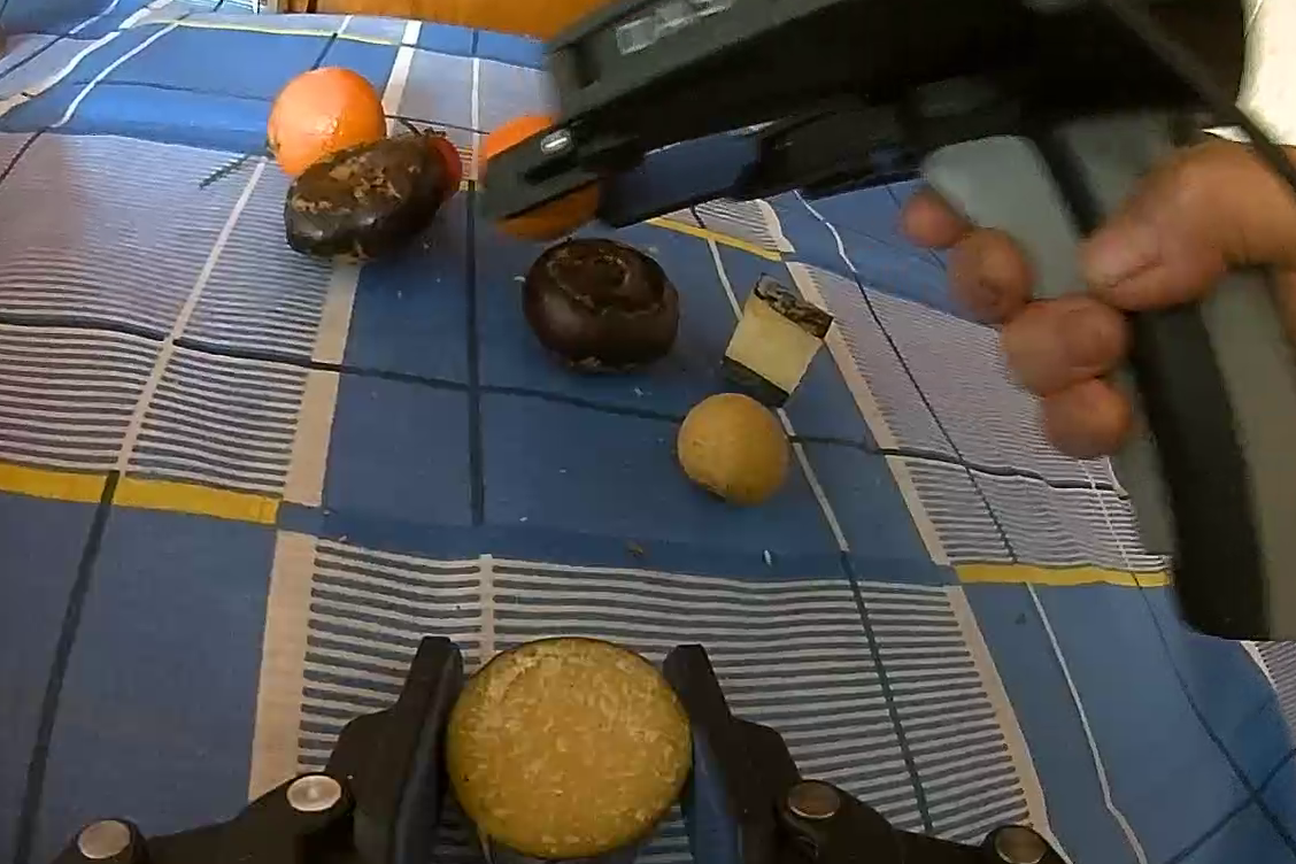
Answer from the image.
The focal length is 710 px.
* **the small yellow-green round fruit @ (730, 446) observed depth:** 6 inches.
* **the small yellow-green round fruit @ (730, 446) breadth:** 1 inch.
